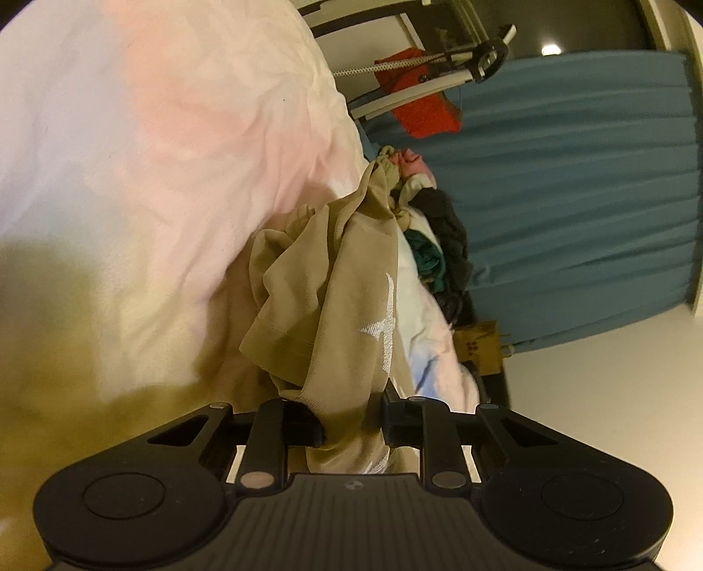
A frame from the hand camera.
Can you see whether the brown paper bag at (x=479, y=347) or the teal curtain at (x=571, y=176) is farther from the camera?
the brown paper bag
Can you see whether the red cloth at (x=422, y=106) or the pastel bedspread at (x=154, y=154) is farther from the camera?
the red cloth
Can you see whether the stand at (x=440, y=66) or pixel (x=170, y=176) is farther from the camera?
the stand at (x=440, y=66)
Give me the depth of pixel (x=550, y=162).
123.2 cm
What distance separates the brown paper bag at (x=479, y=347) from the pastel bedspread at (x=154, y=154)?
174.9 cm
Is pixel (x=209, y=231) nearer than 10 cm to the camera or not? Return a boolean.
false
